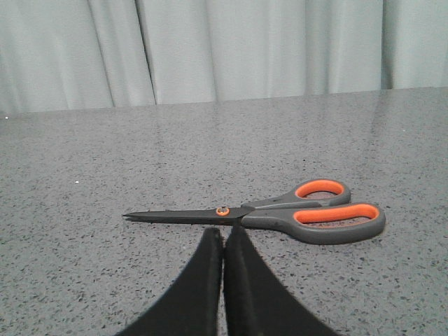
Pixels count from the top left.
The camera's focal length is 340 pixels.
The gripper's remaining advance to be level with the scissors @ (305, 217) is 5.2 in.
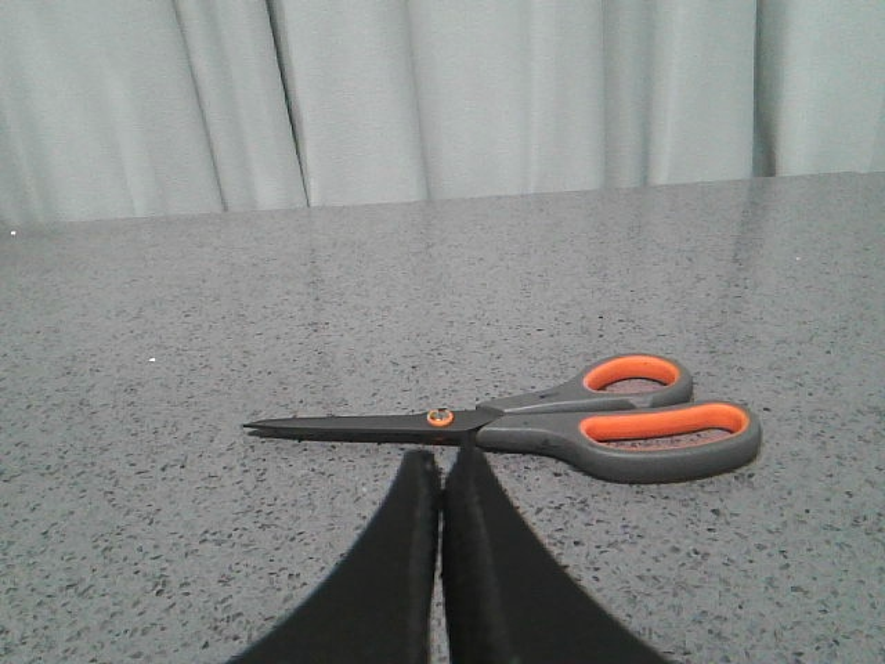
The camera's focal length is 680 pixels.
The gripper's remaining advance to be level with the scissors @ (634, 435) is 5.2 in.
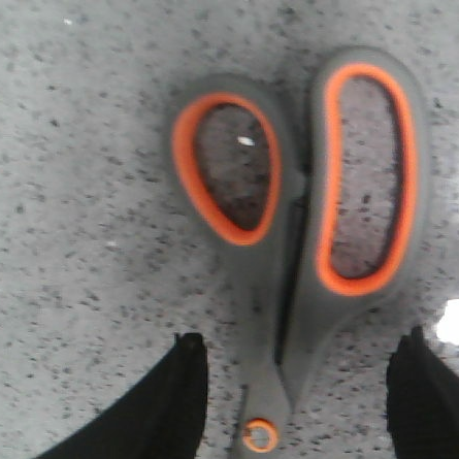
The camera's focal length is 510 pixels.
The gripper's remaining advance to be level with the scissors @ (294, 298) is 1.5 in.
